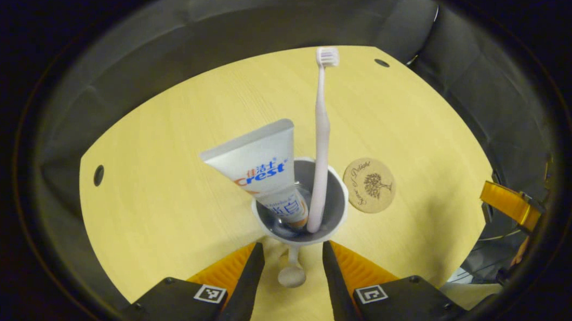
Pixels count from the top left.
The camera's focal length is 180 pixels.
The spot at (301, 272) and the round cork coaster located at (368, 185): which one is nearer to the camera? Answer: spot at (301, 272)
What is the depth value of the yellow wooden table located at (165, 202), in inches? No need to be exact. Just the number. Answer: 10
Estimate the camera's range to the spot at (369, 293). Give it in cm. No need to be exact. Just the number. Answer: 5
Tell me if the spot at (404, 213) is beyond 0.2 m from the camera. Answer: yes
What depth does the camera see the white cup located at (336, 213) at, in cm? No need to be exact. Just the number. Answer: 16
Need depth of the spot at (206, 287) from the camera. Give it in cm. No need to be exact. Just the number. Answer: 6
